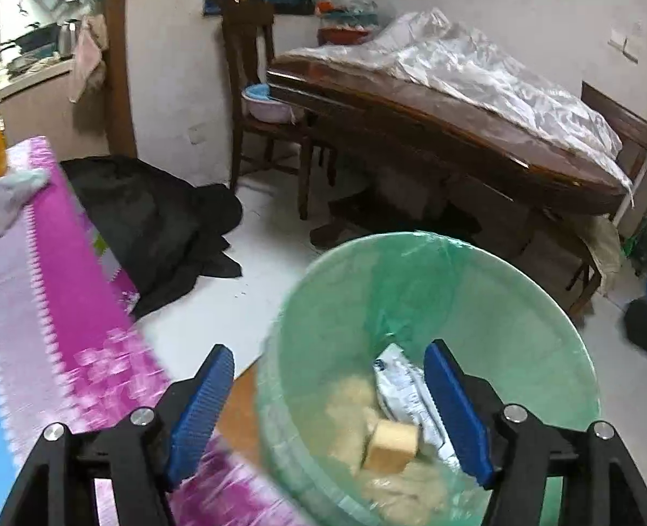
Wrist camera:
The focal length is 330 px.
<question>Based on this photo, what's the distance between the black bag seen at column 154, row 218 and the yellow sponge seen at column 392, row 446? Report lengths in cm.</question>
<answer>112.7 centimetres</answer>
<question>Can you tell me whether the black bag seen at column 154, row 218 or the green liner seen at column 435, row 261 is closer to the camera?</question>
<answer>the green liner</answer>
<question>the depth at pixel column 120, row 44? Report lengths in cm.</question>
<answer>87.1 centimetres</answer>
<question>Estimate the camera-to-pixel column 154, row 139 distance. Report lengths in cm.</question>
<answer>124.6 centimetres</answer>
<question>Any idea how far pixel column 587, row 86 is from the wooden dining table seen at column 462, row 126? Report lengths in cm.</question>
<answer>111.8 centimetres</answer>
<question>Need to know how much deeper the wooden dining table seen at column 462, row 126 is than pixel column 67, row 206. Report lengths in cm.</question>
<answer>23.4 centimetres</answer>
